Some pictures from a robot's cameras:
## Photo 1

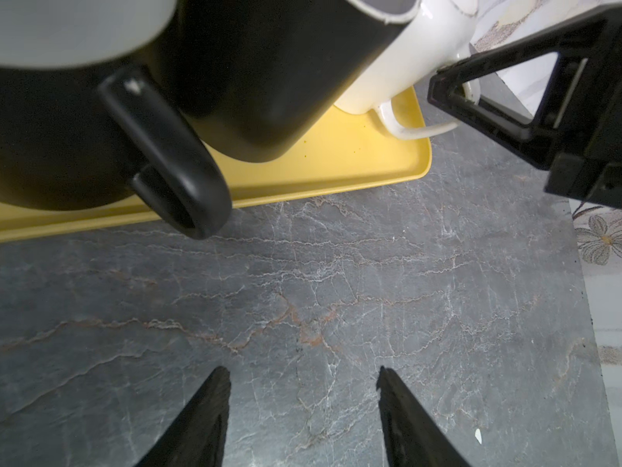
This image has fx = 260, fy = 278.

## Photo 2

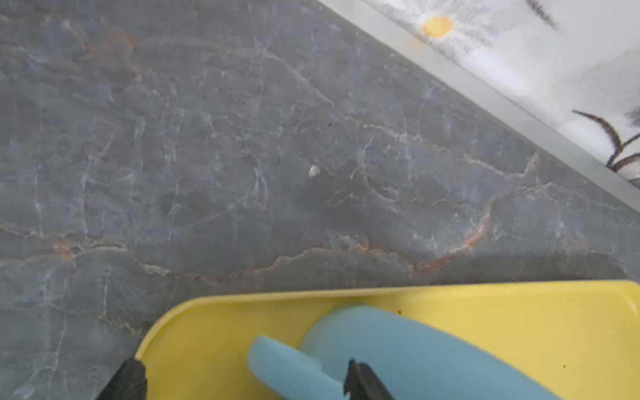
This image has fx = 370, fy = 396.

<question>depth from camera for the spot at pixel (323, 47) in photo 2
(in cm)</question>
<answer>23 cm</answer>
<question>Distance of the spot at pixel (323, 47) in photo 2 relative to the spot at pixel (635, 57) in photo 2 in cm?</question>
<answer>21 cm</answer>
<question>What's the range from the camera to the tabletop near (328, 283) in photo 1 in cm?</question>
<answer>17 cm</answer>
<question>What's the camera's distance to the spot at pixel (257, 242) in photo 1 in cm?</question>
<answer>15 cm</answer>
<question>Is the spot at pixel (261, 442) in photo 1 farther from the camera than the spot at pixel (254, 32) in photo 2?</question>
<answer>No</answer>
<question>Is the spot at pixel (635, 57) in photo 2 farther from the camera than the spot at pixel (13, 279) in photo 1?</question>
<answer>Yes</answer>
